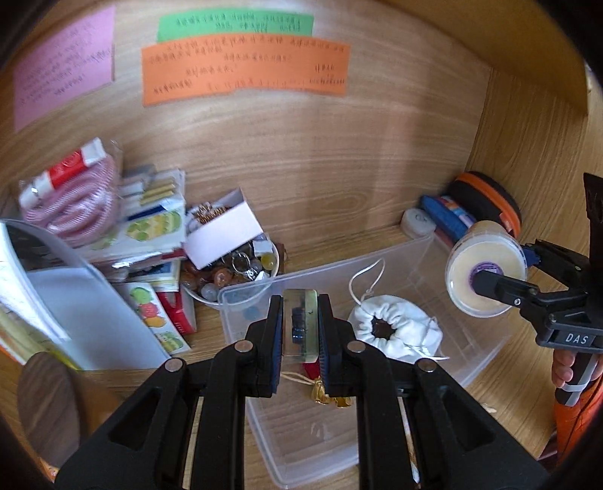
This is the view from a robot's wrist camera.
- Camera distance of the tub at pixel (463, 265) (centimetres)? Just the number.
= 13.6
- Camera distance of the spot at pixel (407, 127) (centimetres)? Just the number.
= 27.5
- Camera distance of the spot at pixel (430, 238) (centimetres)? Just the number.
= 25.4
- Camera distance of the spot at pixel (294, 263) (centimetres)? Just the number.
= 31.7
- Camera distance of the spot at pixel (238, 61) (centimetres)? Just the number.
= 15.8
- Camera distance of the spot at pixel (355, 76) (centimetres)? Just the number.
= 20.5
